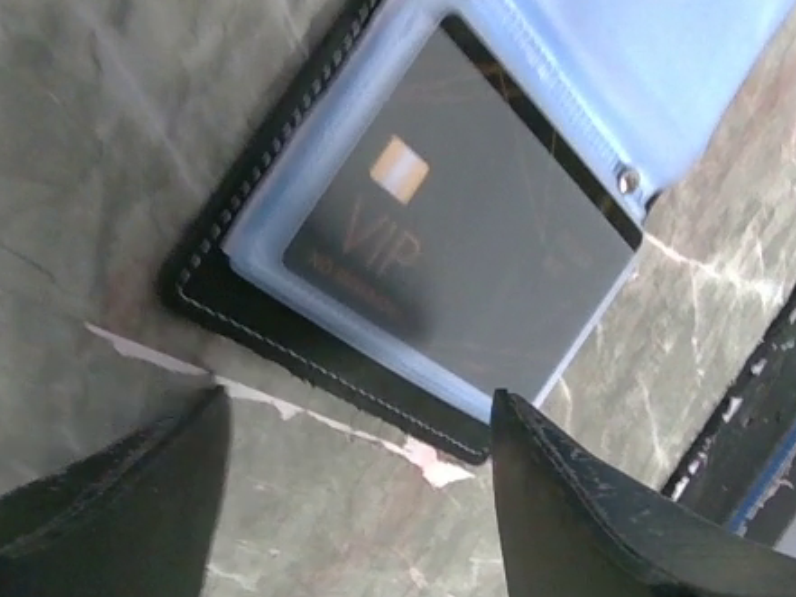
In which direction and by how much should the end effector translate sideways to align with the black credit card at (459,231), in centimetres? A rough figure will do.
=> 2 right
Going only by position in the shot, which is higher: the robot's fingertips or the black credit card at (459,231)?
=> the black credit card at (459,231)
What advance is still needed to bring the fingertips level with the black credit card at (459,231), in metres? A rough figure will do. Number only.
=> 0.03
